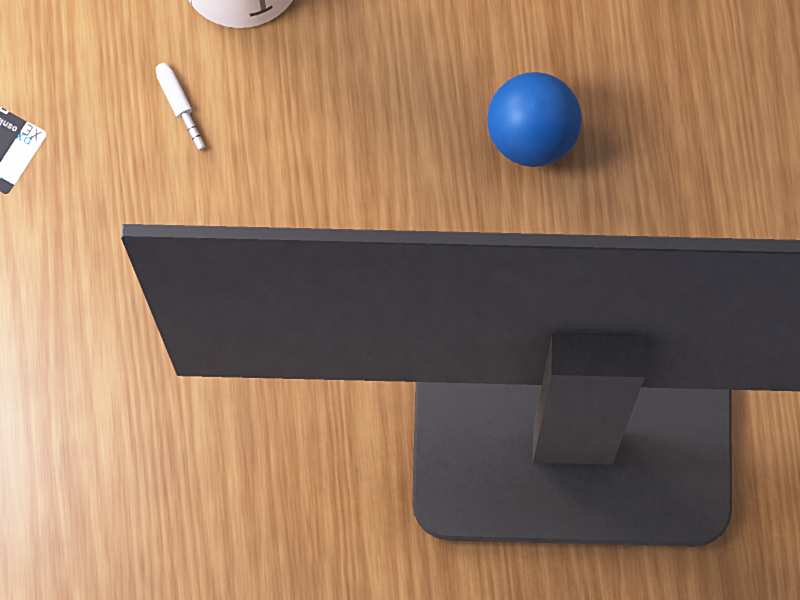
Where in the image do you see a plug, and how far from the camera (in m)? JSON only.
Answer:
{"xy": [178, 102], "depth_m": 1.866}

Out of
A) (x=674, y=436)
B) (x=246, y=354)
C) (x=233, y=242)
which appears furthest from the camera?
(x=674, y=436)

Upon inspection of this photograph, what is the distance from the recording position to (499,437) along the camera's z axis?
1.805 metres

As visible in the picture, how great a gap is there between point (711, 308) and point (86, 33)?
60.9cm

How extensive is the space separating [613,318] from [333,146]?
415mm

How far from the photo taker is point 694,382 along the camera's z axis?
1.666 m

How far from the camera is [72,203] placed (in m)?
1.861

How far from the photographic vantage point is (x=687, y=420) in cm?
180.7

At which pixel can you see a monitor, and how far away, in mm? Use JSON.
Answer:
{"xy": [506, 333], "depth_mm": 1554}

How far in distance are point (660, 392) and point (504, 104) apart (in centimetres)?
22.8

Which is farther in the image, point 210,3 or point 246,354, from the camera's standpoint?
point 210,3

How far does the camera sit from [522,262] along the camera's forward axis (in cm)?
139.9

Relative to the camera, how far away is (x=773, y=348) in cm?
157.2

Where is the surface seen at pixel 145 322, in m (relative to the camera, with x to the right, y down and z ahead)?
(-0.179, 0.016, 1.838)

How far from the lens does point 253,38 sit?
1.891 metres

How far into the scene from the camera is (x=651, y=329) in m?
1.535

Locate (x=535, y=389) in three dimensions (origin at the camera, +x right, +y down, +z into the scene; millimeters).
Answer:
(94, 62, 1814)

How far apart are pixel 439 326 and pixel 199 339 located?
0.504ft

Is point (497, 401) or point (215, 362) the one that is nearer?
point (215, 362)
